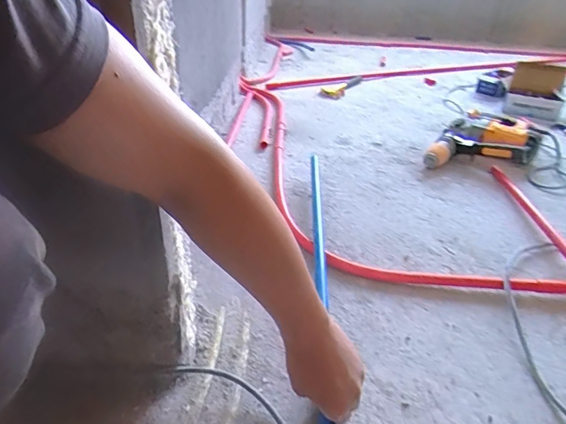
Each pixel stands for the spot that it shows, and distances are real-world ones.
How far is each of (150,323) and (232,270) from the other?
0.183 m

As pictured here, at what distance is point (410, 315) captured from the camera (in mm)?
678

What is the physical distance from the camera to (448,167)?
1.130 metres

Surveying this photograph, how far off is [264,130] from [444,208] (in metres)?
0.618

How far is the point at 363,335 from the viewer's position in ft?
2.125

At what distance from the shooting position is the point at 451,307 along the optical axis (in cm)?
69.9

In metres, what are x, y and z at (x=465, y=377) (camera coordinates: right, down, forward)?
(0.255, 0.232, 0.585)

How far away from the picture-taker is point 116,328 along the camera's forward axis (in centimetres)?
52.0

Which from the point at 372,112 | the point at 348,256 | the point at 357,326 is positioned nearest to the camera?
the point at 357,326

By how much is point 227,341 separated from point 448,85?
162.0 centimetres

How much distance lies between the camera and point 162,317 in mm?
504

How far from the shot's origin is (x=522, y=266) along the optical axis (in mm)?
804

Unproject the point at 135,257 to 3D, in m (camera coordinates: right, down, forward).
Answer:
(-0.156, 0.049, 0.445)

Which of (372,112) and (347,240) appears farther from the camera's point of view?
(372,112)

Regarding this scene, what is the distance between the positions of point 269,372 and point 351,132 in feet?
3.121

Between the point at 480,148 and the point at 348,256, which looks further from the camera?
the point at 480,148

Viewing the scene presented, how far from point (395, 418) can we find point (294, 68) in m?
1.866

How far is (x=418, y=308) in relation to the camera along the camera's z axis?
27.25 inches

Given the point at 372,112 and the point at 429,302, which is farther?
the point at 372,112

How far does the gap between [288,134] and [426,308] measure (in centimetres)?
79.2

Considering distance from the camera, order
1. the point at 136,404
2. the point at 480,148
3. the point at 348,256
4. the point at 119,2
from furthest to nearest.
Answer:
1. the point at 480,148
2. the point at 348,256
3. the point at 136,404
4. the point at 119,2

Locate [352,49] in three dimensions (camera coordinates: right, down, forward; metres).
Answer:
(0.393, -0.927, 2.381)

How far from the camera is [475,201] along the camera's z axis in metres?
0.978
